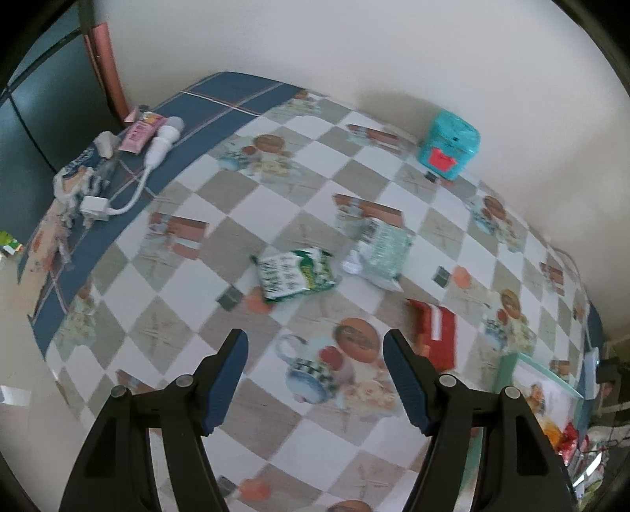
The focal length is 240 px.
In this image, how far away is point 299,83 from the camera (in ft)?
1.33

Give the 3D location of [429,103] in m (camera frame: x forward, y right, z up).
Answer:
(0.307, 0.198, 0.286)

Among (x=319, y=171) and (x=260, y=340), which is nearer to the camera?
(x=260, y=340)

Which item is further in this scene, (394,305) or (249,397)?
(394,305)

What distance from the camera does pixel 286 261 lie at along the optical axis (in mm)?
230

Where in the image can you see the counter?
(271, 418)

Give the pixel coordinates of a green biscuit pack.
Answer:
(295, 273)

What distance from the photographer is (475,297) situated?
262 millimetres

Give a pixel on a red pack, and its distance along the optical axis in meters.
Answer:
(437, 336), 0.214 meters

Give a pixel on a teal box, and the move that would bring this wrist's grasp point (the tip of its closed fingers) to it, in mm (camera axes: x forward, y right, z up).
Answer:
(449,149), offset (154, 200, 213)

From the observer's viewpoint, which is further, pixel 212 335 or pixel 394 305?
pixel 394 305

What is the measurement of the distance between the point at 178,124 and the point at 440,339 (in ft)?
1.58

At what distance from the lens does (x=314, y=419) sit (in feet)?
0.65

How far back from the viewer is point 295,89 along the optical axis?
15.97 inches

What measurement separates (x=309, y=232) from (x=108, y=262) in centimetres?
27.0

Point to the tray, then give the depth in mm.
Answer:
[507, 374], 204 mm

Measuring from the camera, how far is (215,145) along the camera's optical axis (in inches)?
12.61

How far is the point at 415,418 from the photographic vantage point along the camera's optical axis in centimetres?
6.8

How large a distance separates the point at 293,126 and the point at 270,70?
0.23m

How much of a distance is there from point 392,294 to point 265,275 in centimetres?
13.6

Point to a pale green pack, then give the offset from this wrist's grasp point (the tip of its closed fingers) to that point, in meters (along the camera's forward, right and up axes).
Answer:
(380, 251), offset (0.111, 0.068, 0.054)

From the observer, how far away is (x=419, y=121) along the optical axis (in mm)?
347

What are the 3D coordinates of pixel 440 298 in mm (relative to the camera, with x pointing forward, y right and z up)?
(257, 150, -33)
